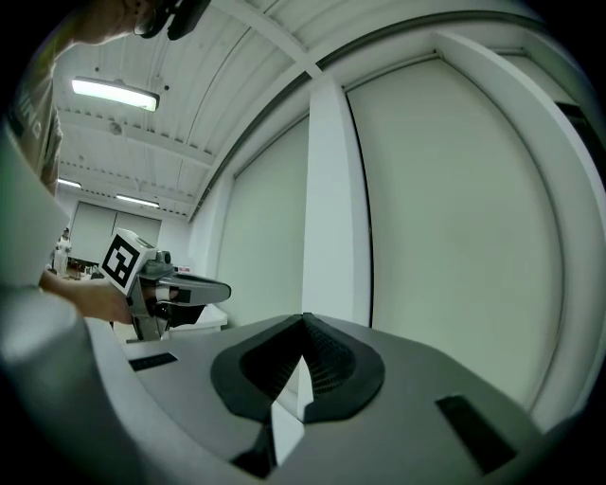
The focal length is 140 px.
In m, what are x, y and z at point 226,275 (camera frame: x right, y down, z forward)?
(-0.806, 0.338, 1.367)

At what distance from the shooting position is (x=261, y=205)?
1128 millimetres

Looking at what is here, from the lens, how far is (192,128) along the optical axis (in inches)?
48.04

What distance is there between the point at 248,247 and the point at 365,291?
38.24 inches

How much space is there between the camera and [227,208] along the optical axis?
1.728 m

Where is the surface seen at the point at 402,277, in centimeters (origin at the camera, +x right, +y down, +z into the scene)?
(34.7, 12.1, 43.8)

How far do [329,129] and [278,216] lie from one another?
0.596 metres

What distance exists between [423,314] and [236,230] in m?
1.545

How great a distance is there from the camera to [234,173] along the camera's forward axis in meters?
1.809

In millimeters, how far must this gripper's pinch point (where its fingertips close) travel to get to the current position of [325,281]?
376

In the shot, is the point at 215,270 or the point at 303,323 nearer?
the point at 303,323

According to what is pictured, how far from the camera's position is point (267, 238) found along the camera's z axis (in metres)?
0.984

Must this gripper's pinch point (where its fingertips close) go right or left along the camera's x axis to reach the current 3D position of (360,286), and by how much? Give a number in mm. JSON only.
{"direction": "right", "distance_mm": 187}

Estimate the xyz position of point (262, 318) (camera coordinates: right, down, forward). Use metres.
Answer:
(-0.277, 0.508, 0.872)

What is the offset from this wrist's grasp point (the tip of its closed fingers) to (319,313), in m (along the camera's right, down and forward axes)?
(0.059, 0.186, 0.349)

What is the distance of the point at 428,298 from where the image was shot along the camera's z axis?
36.5 cm

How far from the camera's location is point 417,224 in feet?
1.411

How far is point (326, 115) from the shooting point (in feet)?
2.027

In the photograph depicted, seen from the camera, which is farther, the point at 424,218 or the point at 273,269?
the point at 273,269

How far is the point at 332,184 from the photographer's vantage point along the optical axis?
0.516m

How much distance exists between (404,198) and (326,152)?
1.254ft

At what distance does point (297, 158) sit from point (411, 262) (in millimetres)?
937

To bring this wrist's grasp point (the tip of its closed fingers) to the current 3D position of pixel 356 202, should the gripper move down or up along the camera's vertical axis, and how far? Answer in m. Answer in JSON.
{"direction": "up", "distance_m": 0.198}

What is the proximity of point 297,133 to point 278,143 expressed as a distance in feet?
0.829

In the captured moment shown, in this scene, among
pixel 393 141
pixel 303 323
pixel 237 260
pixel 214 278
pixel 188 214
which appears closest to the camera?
pixel 303 323

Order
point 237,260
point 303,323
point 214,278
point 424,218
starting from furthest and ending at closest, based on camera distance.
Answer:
point 214,278 → point 237,260 → point 424,218 → point 303,323
